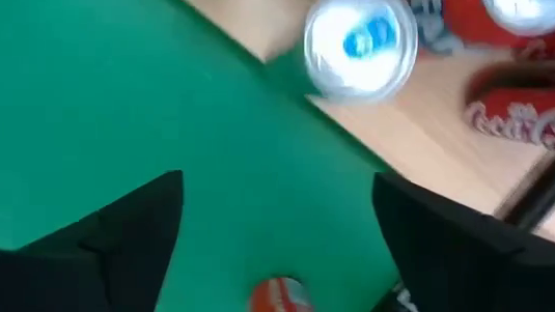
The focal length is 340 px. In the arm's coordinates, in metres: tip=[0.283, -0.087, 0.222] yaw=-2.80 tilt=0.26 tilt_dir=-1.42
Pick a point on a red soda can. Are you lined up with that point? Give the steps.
Red soda can: pixel (522, 93)
Going straight down, the gripper lands at: (249, 125)
Gap right in the image ≈ 0.186 m
Gap up in the image ≈ 0.030 m
Image right, in the arm's axes = (cos(yaw), sin(yaw)) = (cos(-2.80), sin(-2.80)) = (-0.942, -0.335)
Image up, in the arm's axes = (-sin(yaw), cos(yaw)) = (0.335, -0.942)
Move = gap right × image right + gap up × image up = 0.186 × (-0.942, -0.335) + 0.030 × (0.335, -0.942) = (-0.165, -0.091) m
Target = tip + move = (0.283, -0.087) + (-0.165, -0.091) = (0.118, -0.178) m
Length of the move = √((-0.165)² + (-0.091)²) = 0.188 m
Lined up (within 0.02 m)? 0.188 ≥ 0.02, so no
